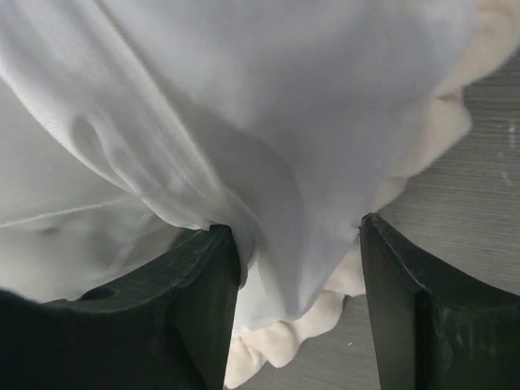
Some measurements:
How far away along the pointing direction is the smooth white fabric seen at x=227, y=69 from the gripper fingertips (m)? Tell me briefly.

0.041 m from the fingertips.

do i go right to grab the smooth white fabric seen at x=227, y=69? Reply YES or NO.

NO.

